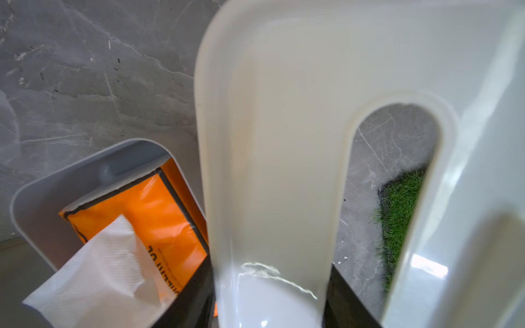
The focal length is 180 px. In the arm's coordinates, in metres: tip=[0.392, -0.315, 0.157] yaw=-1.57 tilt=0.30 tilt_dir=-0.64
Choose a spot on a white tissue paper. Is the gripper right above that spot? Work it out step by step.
White tissue paper: at (108, 289)
Going straight down, the gripper lands at: (242, 173)
Error right in the image: about -0.104 m
Error up in the image: about -0.042 m
Image right, in the arm's axes = (cos(yaw), sin(yaw)) = (cos(-1.57), sin(-1.57)) = (0.001, -1.000)
Image up, in the arm's axes = (-sin(yaw), cos(yaw)) = (1.000, 0.001)
Move = error right * image right + error up * image up = -0.104 * (0.001, -1.000) + (-0.042) * (1.000, 0.001) = (-0.042, 0.104) m
Target = tip + move = (0.392, -0.315) + (-0.042, 0.104) = (0.350, -0.211) m
Length of the move = sqrt((-0.042)^2 + 0.104^2) = 0.112 m
Lined up (within 0.02 m)? 0.112 >= 0.02, so no
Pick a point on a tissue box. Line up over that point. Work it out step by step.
Tissue box: at (148, 194)
Going straight down, the gripper lands at: (242, 173)
Error right in the image: about -0.080 m
Error up in the image: about 0.013 m (as if seen from straight overhead; perspective puts the point's pixel below the landing spot)
Image right, in the arm's axes = (cos(yaw), sin(yaw)) = (cos(-1.57), sin(-1.57)) = (0.001, -1.000)
Image up, in the arm's axes = (-sin(yaw), cos(yaw)) = (1.000, 0.001)
Move = error right * image right + error up * image up = -0.080 * (0.001, -1.000) + 0.013 * (1.000, 0.001) = (0.013, 0.080) m
Target = tip + move = (0.392, -0.315) + (0.013, 0.080) = (0.405, -0.235) m
Length of the move = sqrt(0.013^2 + 0.080^2) = 0.081 m
Lined up already (within 0.02 m)? 0.081 >= 0.02, so no
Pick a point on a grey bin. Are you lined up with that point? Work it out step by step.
Grey bin: at (141, 152)
Going straight down, the gripper lands at: (242, 173)
Error right in the image: about -0.118 m
Error up in the image: about 0.030 m
Image right, in the arm's axes = (cos(yaw), sin(yaw)) = (cos(-1.57), sin(-1.57)) = (0.001, -1.000)
Image up, in the arm's axes = (-sin(yaw), cos(yaw)) = (1.000, 0.001)
Move = error right * image right + error up * image up = -0.118 * (0.001, -1.000) + 0.030 * (1.000, 0.001) = (0.030, 0.118) m
Target = tip + move = (0.392, -0.315) + (0.030, 0.118) = (0.422, -0.197) m
Length of the move = sqrt(0.030^2 + 0.118^2) = 0.122 m
Lined up (within 0.02 m)? 0.122 >= 0.02, so no
